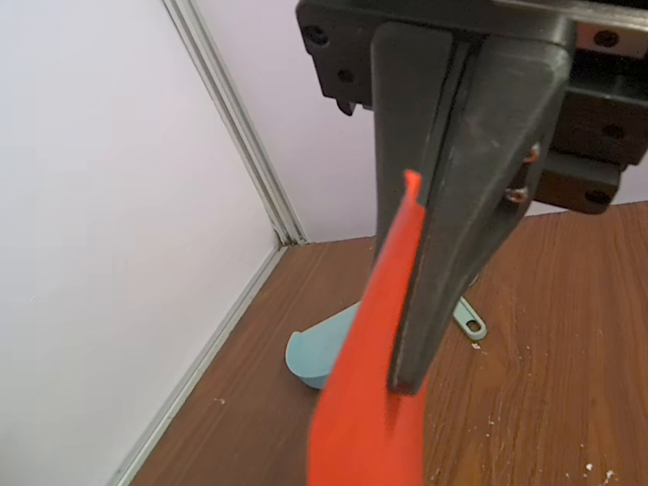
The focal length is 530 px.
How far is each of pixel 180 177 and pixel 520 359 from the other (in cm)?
49.2

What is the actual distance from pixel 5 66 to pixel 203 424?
16.36 inches

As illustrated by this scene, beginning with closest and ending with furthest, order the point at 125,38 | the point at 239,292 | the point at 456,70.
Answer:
the point at 456,70, the point at 125,38, the point at 239,292

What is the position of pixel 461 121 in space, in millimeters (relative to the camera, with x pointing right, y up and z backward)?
(31, 25, -115)

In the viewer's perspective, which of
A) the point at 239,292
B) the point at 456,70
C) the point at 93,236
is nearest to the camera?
the point at 456,70

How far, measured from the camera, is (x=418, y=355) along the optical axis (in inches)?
4.35

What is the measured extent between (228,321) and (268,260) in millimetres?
124

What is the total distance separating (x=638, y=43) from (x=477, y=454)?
399 mm

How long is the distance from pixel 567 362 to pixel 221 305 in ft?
1.571

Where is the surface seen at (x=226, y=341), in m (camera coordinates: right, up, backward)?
(-0.126, -0.121, -0.732)

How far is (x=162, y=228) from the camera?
713 millimetres

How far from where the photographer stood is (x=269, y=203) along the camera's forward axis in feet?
2.915

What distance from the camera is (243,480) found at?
0.541m

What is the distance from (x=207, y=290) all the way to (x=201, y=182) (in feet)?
0.474

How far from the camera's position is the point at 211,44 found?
0.780 metres

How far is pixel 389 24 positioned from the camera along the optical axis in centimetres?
12.4

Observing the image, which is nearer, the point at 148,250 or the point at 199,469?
the point at 199,469

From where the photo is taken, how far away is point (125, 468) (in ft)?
2.043

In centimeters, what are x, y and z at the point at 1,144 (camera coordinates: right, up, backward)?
(-32.3, 9.4, -55.6)

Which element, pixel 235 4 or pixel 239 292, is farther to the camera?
pixel 239 292

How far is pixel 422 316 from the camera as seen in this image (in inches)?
4.36

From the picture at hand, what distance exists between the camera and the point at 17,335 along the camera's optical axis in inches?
21.94
